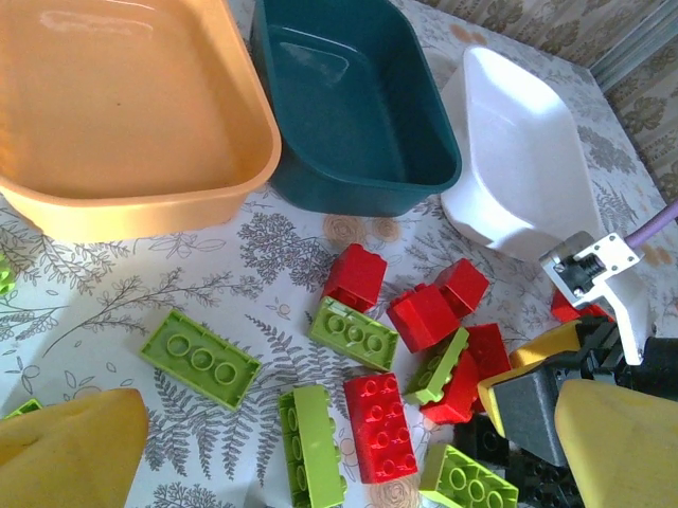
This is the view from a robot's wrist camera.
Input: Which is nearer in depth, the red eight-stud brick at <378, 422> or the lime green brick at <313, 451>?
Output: Pretty sure it's the lime green brick.
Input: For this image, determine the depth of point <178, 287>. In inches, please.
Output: Its depth is about 10.4 in.
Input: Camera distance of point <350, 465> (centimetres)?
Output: Estimated at 26.3 cm.
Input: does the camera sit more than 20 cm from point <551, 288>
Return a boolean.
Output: true
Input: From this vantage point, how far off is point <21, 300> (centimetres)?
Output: 22.5 cm or so.
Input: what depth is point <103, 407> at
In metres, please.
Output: Estimated at 0.081 m.
